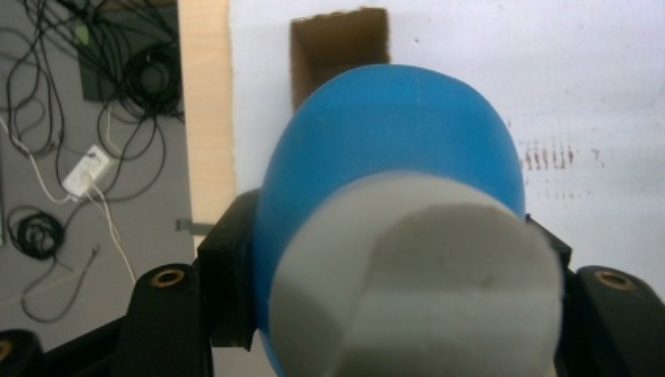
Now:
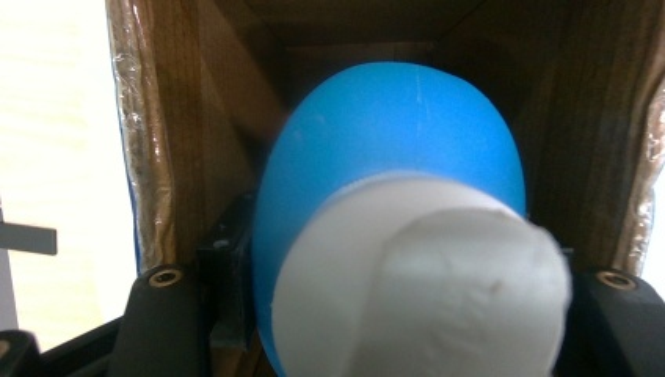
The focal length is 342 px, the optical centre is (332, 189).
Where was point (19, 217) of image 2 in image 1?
[198, 216]
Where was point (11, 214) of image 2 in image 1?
[195, 215]
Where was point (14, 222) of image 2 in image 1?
[196, 219]
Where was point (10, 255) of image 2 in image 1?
[193, 236]
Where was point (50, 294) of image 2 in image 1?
hidden
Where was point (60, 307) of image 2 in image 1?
hidden
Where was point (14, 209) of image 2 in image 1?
[197, 213]
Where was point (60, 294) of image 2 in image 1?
hidden
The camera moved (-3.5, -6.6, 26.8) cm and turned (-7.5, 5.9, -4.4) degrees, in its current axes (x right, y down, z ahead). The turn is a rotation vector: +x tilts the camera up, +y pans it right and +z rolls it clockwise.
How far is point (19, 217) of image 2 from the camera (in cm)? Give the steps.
In image 1: (198, 216)
Lens distortion: small
Without the rotation = (198, 216) rotated by (7.5, -5.9, 4.4) degrees = (155, 159)
Shift in x = 155 − 19 = 136 px
Pixels from centre = 155 − 332 = -177 px
Depth = (focal length × move right − pixels from centre × move ahead) / shift = (342 × (-3.5) − (-177) × 26.8) / 136 = (-1197 − (-4743.6)) / 136 = 3546.6 / 136 = 26.1 cm
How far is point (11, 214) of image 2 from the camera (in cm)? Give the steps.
In image 1: (195, 215)
Lens distortion: small
Without the rotation = (195, 215) rotated by (7.5, -5.9, 4.4) degrees = (152, 158)
Shift in x = 152 − 11 = 141 px
Pixels from centre = 152 − 332 = -180 px
Depth = (focal length × move right − pixels from centre × move ahead) / shift = (342 × (-3.5) − (-180) × 26.8) / 141 = (-1197 − (-4824)) / 141 = 3627 / 141 = 25.7 cm
